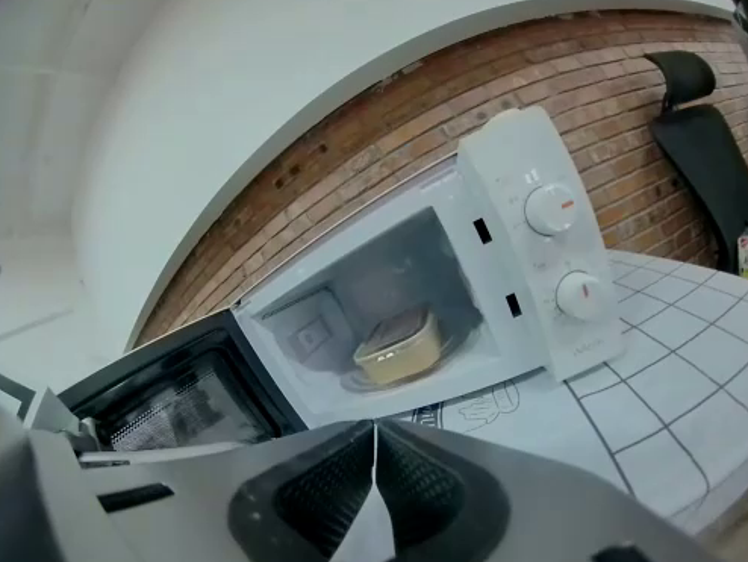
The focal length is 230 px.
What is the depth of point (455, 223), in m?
0.20
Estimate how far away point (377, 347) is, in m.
0.30
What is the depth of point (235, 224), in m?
0.80
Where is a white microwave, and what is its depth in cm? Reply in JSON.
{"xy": [536, 255], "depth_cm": 16.0}
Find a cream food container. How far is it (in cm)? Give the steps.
Pixel: (395, 344)
Endpoints: (358, 366), (438, 332)
Apparent size = √((438 - 358)² + (366 - 332)²) = 87 px
Physical size ≈ 11.1 cm
Depth = focal length × physical size / apparent size = 230 × 11.1 / 87 = 29.3 cm
